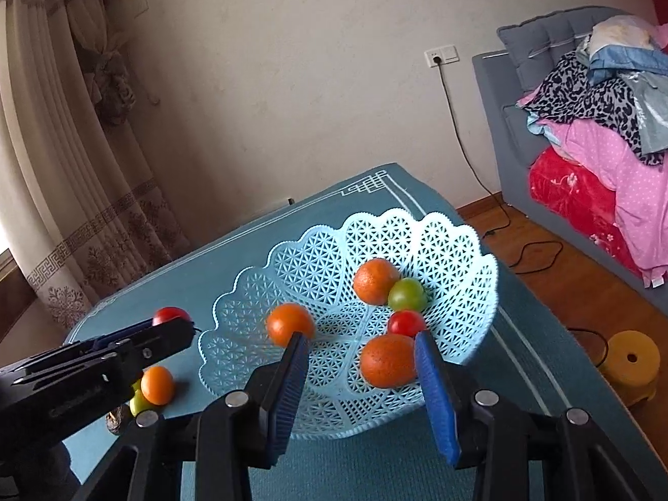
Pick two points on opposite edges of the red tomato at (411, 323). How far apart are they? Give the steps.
Physical span ≈ 2.6 cm
Edge pixels: (389, 319), (426, 327)
Span in the image = √((426 - 389)² + (327 - 319)²) = 38 px
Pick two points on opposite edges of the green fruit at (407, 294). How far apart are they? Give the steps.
Physical span ≈ 2.8 cm
Edge pixels: (389, 294), (426, 295)
Span in the image = √((426 - 389)² + (295 - 294)²) = 37 px
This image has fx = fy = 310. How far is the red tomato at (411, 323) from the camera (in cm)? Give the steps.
Depth = focal length × physical span / span in the image = 310 × 2.6 / 38 = 21.2 cm
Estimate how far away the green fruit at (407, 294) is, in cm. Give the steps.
Depth = focal length × physical span / span in the image = 310 × 2.8 / 37 = 23.5 cm
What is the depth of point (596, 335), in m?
0.839
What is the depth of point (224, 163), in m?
1.362
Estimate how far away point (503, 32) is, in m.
1.090
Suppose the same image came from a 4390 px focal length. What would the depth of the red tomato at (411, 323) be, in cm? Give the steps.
Depth = focal length × physical span / span in the image = 4390 × 2.6 / 38 = 300.4 cm
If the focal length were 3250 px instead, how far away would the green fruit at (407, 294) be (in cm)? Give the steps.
Depth = focal length × physical span / span in the image = 3250 × 2.8 / 37 = 245.9 cm
